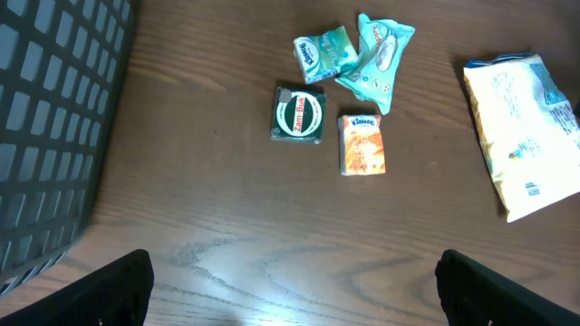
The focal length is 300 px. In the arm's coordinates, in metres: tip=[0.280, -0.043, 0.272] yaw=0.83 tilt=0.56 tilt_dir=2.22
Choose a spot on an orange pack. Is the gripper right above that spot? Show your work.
Orange pack: pixel (361, 139)
Spot straight below the gripper: (266, 210)
Gap right in the picture ≈ 0.112 m
Gap up in the picture ≈ 0.088 m
Picture right, in the arm's axes = (cos(yaw), sin(yaw)) = (cos(0.83), sin(0.83)) = (0.675, 0.738)
Picture up, in the arm's axes = (-sin(yaw), cos(yaw)) = (-0.738, 0.675)
Move = gap right × picture right + gap up × picture up = 0.112 × (0.675, 0.738) + 0.088 × (-0.738, 0.675) = (0.011, 0.142) m
Target = tip + move = (0.280, -0.043) + (0.011, 0.142) = (0.291, 0.099) m
Distance to move = √(0.011² + 0.142²) = 0.142 m
Lined up (within 0.02 m)? 0.142 ≥ 0.02, so no
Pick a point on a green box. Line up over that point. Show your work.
Green box: pixel (299, 107)
Spot straight below the gripper: (266, 210)
Gap right in the picture ≈ 0.038 m
Gap up in the picture ≈ 0.128 m
Picture right, in the arm's axes = (cos(yaw), sin(yaw)) = (cos(0.83), sin(0.83)) = (0.675, 0.738)
Picture up, in the arm's axes = (-sin(yaw), cos(yaw)) = (-0.738, 0.675)
Move = gap right × picture right + gap up × picture up = 0.038 × (0.675, 0.738) + 0.128 × (-0.738, 0.675) = (-0.069, 0.114) m
Target = tip + move = (0.280, -0.043) + (-0.069, 0.114) = (0.211, 0.071) m
Distance to move = √((-0.069)² + 0.114²) = 0.133 m
Lined up already (within 0.02 m)? 0.133 ≥ 0.02, so no
